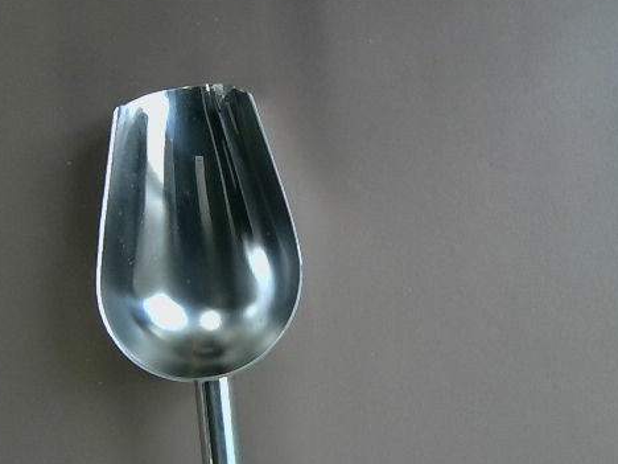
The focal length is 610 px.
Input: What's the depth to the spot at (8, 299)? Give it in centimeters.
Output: 32.9 cm
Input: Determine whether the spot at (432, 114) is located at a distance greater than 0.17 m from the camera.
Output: yes
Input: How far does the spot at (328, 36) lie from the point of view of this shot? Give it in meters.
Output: 0.313 m
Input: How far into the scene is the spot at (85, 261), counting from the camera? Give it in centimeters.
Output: 32.6 cm
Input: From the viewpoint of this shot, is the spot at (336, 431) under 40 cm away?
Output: yes
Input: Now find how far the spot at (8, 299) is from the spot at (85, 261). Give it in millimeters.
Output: 47 mm
